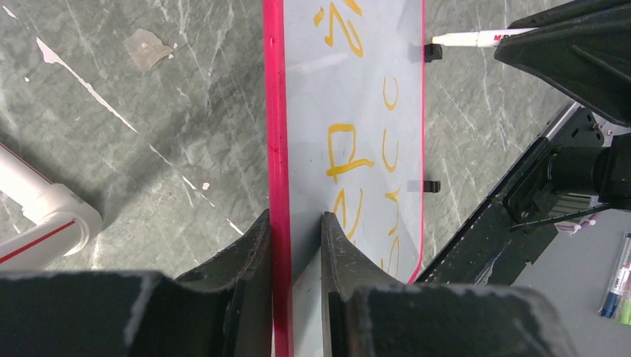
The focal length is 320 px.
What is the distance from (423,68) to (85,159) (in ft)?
1.122

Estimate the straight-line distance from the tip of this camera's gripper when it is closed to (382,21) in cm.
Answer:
15.3

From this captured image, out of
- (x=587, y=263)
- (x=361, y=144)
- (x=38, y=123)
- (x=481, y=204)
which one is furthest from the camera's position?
(x=587, y=263)

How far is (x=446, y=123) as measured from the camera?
39.0cm

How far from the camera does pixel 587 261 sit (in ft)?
1.625

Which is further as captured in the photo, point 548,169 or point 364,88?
point 548,169

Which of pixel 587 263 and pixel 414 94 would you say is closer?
pixel 414 94

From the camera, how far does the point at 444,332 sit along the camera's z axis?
0.031 meters

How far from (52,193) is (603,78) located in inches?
14.57

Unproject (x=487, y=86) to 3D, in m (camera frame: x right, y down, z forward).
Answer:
(0.220, -0.120, 0.407)

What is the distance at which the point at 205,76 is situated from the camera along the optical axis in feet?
0.975

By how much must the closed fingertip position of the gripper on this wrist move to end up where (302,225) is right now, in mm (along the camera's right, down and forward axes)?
(1, 1, -20)

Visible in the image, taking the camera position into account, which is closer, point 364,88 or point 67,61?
point 364,88

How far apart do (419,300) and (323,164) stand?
0.375ft

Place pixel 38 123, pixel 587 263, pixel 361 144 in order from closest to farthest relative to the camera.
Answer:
pixel 361 144
pixel 38 123
pixel 587 263

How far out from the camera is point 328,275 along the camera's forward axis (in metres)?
0.081

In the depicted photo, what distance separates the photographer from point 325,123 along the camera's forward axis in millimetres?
146

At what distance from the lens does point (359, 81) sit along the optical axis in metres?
0.181

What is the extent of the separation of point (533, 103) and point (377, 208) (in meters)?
0.360

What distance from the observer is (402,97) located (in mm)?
265

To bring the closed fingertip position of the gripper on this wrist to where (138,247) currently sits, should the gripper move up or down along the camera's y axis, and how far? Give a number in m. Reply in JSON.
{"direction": "down", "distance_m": 0.043}

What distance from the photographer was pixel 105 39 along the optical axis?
269mm

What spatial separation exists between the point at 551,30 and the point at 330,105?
0.127 meters

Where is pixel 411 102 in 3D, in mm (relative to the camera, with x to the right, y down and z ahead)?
(89, -72, 295)

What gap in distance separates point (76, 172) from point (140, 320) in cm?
29.9

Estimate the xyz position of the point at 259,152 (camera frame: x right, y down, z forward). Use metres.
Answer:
(-0.055, -0.028, 0.319)

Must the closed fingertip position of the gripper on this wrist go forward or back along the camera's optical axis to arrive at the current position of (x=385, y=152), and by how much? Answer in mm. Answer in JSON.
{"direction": "forward", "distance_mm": 80}
